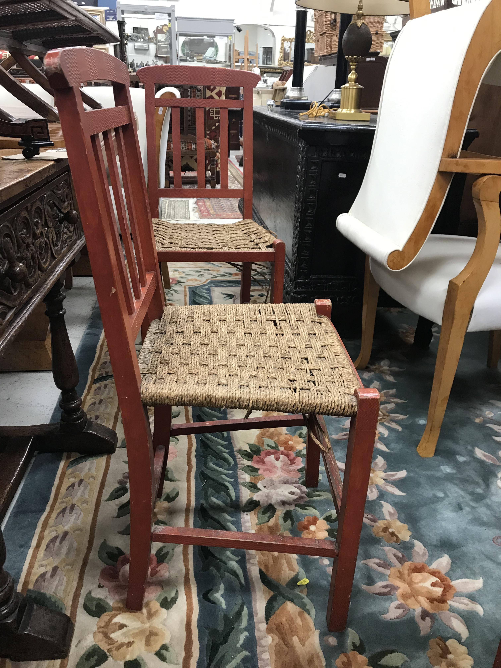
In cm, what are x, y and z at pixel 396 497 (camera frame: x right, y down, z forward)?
(37, 42, 122)

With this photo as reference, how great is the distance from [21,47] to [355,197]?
1.17m

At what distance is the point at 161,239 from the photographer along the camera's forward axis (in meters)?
1.56

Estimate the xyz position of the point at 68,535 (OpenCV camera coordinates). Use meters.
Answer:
(-0.41, 0.45, 1.08)

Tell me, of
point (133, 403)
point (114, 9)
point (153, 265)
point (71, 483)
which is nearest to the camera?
point (133, 403)

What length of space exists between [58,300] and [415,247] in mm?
895

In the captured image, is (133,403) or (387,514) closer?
(133,403)

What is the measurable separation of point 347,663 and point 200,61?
30.9ft

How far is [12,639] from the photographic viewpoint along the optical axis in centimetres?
80

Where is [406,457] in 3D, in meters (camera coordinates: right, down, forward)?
(0.45, 0.35, 1.37)

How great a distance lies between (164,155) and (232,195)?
2.93ft

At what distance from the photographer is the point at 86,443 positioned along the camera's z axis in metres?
1.31

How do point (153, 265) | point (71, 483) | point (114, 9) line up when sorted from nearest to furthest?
point (153, 265), point (71, 483), point (114, 9)

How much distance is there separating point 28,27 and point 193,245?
0.69 m

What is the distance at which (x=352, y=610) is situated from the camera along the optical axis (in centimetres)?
94

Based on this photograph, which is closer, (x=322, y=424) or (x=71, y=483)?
(x=322, y=424)

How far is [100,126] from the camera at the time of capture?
70 cm

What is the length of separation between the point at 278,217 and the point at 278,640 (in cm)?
176

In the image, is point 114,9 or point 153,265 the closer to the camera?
point 153,265

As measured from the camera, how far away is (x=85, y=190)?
24.5 inches

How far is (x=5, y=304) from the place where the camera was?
695 mm

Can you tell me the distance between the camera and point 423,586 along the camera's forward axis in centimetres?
99

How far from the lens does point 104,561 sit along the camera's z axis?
1.02m
